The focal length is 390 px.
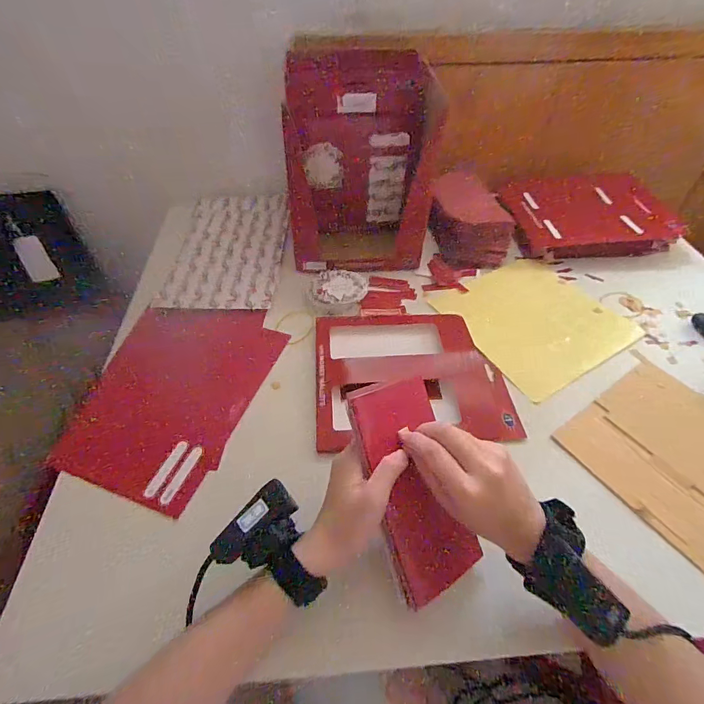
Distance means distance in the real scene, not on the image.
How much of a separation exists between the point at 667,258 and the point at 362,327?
1.816 ft

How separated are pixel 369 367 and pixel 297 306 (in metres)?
0.152

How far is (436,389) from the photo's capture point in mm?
479

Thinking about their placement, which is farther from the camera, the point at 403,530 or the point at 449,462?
the point at 403,530

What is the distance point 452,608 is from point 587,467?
20.7cm

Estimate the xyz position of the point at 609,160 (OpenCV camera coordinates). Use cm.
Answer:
(44.9, -33.4, 68.2)

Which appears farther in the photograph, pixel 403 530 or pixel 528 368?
pixel 528 368

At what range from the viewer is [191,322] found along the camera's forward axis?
526 mm

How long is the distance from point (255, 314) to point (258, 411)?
155 millimetres

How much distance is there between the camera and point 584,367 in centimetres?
50.1

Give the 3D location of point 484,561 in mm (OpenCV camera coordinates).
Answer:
(125, 197, 368)

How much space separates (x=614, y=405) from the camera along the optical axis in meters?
0.467

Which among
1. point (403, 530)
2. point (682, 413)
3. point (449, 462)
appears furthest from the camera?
point (682, 413)

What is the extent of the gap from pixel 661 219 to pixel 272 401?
28.28 inches

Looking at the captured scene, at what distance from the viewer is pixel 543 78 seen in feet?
2.222

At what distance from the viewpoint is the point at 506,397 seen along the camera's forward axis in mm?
477

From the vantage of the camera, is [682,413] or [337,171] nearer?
[682,413]

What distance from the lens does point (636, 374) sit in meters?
0.497

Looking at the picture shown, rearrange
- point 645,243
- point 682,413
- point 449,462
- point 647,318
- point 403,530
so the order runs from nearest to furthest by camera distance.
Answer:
point 449,462
point 403,530
point 682,413
point 647,318
point 645,243

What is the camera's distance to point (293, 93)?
54.8cm

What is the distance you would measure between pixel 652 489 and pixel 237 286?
22.62 inches

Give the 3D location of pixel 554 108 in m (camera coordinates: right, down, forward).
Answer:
(0.354, -0.425, 0.683)

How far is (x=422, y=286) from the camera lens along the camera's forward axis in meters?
0.610
